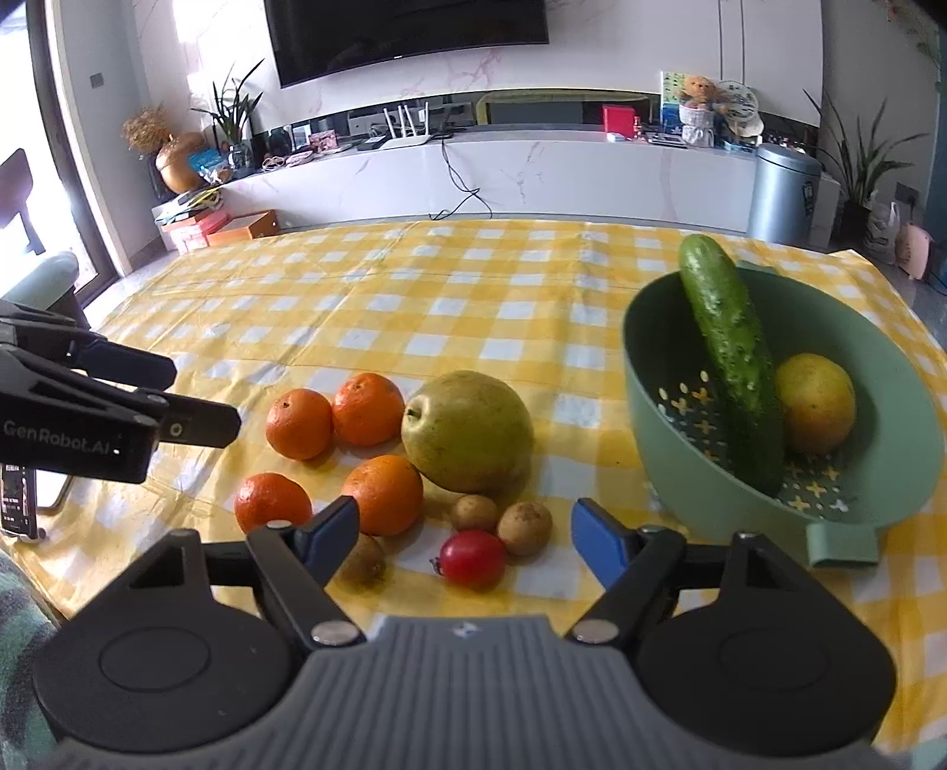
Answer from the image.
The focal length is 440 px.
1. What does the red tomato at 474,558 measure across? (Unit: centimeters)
3.2cm.
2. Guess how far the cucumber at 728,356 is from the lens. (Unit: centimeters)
20.4cm.
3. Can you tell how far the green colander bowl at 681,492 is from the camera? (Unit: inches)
6.7in.
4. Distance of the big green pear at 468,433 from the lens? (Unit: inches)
8.0in.
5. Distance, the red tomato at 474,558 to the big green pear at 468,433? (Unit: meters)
0.058m.
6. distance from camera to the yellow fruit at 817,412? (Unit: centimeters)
19.1cm.
